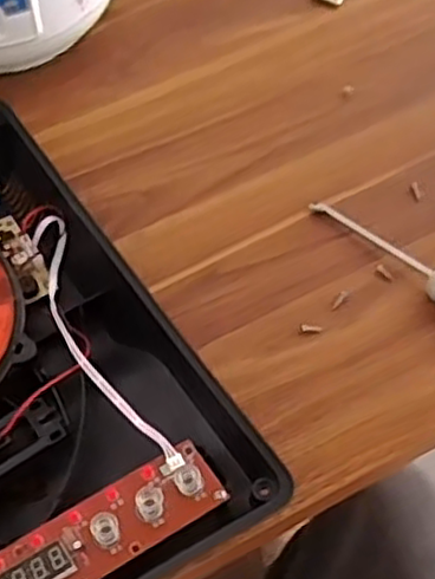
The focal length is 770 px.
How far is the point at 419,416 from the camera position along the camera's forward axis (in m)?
0.47

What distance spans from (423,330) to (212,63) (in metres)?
0.29

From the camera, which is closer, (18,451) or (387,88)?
(18,451)

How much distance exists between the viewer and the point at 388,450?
465 millimetres

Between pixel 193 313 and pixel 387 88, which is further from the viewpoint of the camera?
pixel 387 88

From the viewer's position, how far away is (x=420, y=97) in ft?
2.10

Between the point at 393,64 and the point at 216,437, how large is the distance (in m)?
0.37

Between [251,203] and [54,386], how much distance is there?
8.69 inches

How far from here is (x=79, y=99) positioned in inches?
24.61

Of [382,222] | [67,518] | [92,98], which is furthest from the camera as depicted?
[92,98]

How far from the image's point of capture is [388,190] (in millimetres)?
570

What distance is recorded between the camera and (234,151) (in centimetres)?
59.9

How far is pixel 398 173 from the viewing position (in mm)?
576

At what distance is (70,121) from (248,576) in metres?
0.75

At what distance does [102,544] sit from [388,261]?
0.28m

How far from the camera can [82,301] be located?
1.591 feet

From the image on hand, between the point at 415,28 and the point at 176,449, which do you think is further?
the point at 415,28

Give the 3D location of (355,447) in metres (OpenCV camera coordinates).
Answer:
(0.082, 0.096, 0.462)

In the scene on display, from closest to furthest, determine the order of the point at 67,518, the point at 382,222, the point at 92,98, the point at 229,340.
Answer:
the point at 67,518
the point at 229,340
the point at 382,222
the point at 92,98

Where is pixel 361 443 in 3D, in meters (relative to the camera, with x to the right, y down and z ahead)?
(0.086, 0.094, 0.464)

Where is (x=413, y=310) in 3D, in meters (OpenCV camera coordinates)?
(0.124, 0.016, 0.509)

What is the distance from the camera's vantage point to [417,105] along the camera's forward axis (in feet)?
2.09

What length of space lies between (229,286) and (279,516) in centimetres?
16.5
